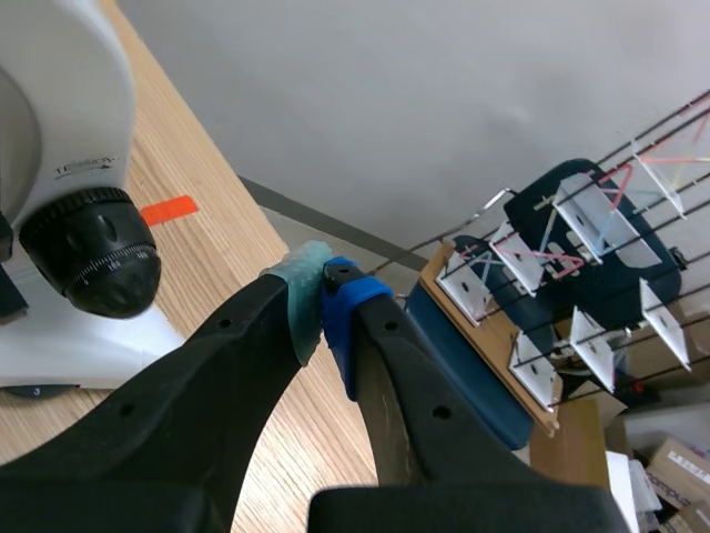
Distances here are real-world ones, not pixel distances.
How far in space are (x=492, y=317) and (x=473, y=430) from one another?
112.0 centimetres

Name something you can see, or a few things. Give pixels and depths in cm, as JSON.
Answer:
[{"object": "microscope", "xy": [57, 110], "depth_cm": 16.2}]

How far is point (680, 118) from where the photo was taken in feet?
3.459

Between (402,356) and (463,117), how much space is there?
1141mm

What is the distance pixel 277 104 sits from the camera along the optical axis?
1.093 m

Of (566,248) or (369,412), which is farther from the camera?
(566,248)

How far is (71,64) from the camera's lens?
0.150m

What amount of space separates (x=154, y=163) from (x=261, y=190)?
943 mm

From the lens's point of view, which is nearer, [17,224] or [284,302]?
[284,302]

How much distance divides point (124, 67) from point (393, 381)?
16.3 cm

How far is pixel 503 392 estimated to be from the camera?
104.5 centimetres

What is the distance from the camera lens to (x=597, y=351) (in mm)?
1009

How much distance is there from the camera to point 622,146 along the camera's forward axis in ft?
3.563

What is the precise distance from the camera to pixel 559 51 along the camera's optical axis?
94.8 centimetres

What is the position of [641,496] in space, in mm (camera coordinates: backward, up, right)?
(-1563, -850, 1021)

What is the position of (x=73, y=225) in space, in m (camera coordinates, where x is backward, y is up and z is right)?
(-0.203, 0.018, -0.137)

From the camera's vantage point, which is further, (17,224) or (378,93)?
(378,93)

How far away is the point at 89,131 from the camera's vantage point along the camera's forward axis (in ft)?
0.592
